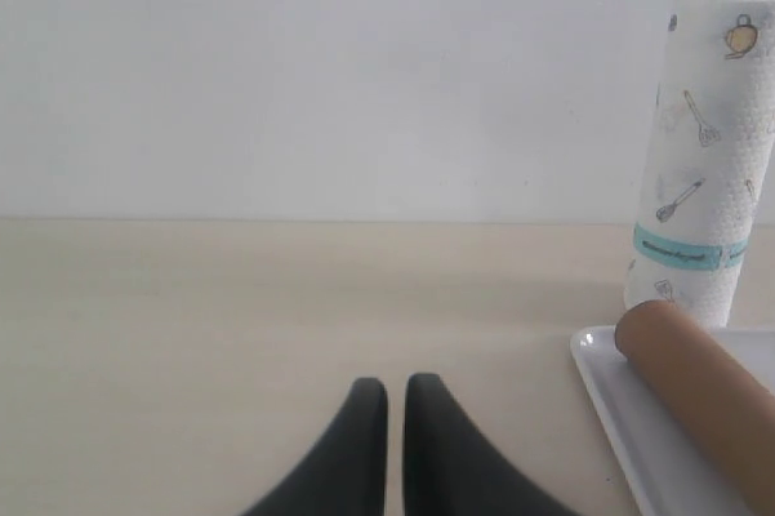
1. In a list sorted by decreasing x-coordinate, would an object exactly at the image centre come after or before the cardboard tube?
after
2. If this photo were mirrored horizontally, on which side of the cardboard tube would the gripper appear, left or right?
right
